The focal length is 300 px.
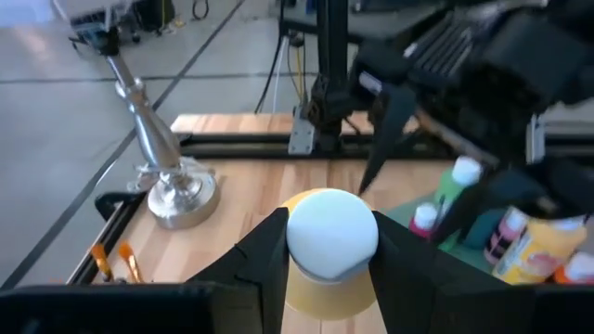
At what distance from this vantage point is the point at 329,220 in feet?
0.30

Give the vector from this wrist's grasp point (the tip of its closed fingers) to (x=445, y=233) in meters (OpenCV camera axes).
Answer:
(0.089, 0.024, 0.094)

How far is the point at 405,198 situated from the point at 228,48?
10.743ft

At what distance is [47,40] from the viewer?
12.613ft

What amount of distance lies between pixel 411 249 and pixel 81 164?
8.270 ft

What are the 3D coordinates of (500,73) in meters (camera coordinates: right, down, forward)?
(0.120, -0.057, 0.178)

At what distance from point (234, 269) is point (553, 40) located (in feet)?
0.66

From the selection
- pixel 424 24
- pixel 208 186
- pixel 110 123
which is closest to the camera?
pixel 208 186

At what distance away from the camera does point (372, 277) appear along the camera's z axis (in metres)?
0.10

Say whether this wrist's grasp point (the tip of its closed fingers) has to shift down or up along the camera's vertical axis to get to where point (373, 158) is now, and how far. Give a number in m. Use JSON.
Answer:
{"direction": "up", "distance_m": 0.027}

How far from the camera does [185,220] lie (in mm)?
521

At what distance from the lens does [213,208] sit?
553mm

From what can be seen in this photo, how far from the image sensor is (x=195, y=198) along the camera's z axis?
1.754ft

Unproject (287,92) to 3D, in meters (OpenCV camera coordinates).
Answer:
(-0.104, -0.651, 2.527)

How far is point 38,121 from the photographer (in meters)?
2.51

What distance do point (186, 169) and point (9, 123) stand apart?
3.01m

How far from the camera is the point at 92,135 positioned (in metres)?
2.31

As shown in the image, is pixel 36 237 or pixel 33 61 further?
pixel 33 61

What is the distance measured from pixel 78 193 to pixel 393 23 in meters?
2.02

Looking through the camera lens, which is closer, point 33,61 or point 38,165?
point 38,165

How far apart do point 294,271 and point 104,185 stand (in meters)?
2.19

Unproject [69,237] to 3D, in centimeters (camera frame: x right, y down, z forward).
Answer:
(-125.9, 36.8, 162.4)

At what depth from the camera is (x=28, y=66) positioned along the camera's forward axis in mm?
3301

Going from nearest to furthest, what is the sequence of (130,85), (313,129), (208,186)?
(130,85), (208,186), (313,129)

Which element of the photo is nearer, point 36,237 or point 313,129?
point 313,129

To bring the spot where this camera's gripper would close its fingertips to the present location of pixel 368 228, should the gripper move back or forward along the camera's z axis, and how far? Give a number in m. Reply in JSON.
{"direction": "back", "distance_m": 0.020}

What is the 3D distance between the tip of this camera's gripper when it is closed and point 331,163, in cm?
52.2
